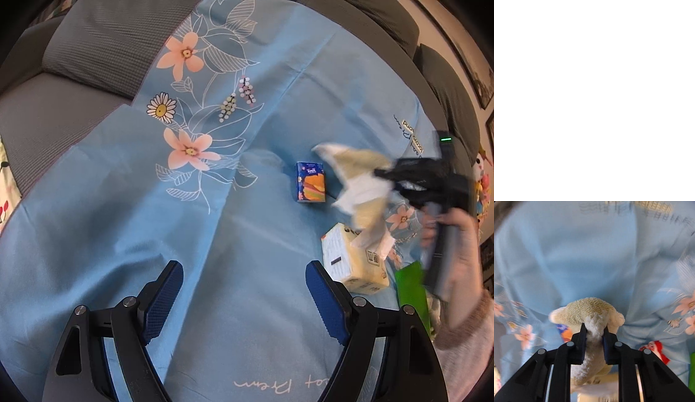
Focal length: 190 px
lens-to-pale yellow tissue box at pixel (x=352, y=260) distance (centimeters)	21.7
the blue floral sheet at pixel (x=247, y=107) → the small blue tissue pack at pixel (x=311, y=182) length (centimeters)	17.5
the small blue tissue pack at pixel (x=311, y=182) depth (from camera) (centimeters)	32.0
Euclidean distance the point at (x=271, y=93) to the pale yellow tissue box at pixel (x=352, y=260) (centimeters)	29.5
the blue floral sheet at pixel (x=247, y=107) depth (centimeters)	30.6
